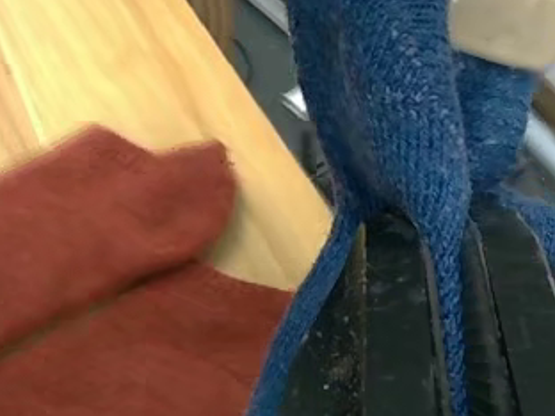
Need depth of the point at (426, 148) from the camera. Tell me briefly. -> Somewhere near 0.084 m.
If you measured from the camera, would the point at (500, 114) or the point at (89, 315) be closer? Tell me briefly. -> Looks like the point at (500, 114).
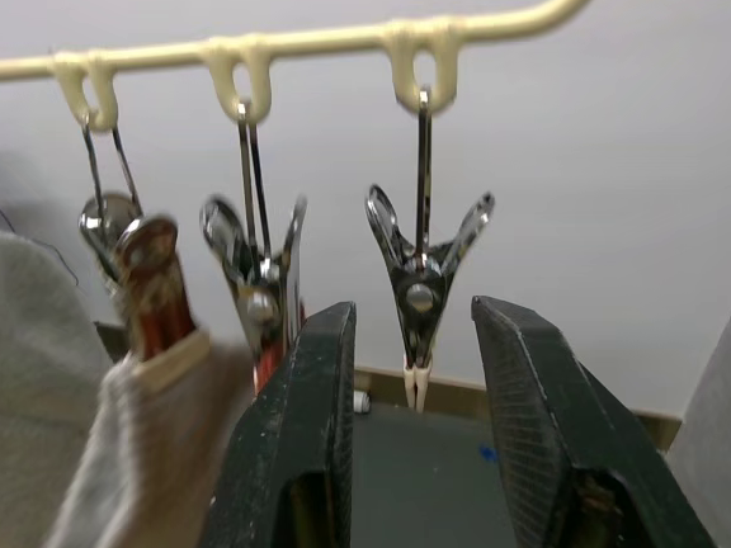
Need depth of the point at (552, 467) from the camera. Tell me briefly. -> Somewhere near 0.063 m.
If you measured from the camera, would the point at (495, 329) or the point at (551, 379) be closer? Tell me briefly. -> Looks like the point at (551, 379).
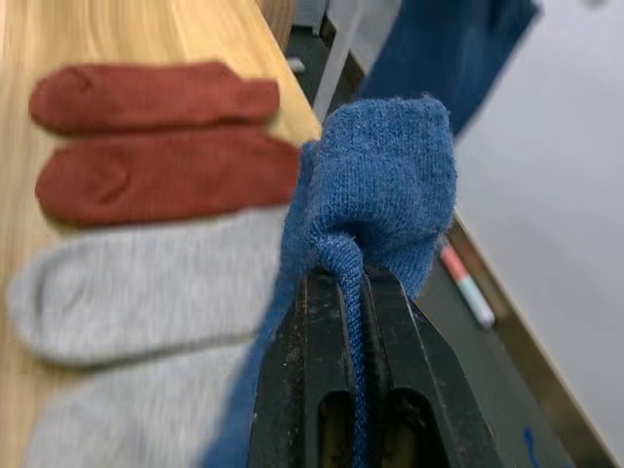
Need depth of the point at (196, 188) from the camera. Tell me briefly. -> Somewhere near 0.256 m.
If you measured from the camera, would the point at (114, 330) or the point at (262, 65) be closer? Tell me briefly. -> Looks like the point at (114, 330).
